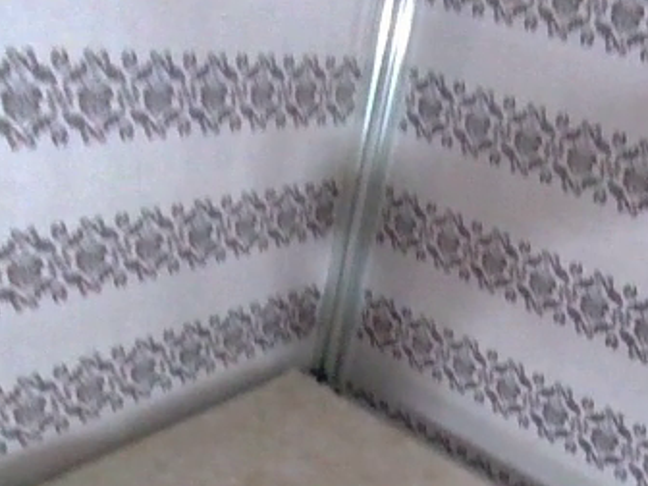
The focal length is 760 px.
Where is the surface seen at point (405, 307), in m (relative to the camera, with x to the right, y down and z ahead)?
(0.098, 0.078, 0.902)

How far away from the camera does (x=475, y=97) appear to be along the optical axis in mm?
794

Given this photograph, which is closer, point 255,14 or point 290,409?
point 255,14

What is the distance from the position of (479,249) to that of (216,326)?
0.29 m

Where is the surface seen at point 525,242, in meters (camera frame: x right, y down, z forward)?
(0.211, -0.001, 0.785)

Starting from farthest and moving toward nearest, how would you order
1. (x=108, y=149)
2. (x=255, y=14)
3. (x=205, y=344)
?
1. (x=205, y=344)
2. (x=255, y=14)
3. (x=108, y=149)

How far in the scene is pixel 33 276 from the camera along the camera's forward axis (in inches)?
24.79

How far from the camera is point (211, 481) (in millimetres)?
717

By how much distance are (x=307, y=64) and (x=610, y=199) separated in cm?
32.5

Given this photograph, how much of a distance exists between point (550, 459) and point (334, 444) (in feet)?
0.79

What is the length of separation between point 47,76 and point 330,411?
1.520ft

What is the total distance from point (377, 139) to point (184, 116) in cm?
25.3

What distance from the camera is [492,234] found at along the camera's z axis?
0.81 metres

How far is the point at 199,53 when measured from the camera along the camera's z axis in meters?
0.68

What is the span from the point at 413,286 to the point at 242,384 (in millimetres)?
231

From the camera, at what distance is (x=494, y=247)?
81.0 centimetres

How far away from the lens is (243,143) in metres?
0.76

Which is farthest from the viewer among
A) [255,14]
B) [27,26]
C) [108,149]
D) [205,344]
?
[205,344]

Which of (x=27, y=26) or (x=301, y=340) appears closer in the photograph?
(x=27, y=26)

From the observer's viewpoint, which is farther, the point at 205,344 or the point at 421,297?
the point at 421,297

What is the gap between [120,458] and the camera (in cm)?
72.9

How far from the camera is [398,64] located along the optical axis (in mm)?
840

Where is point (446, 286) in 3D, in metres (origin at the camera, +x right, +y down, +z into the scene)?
(0.140, 0.050, 0.859)
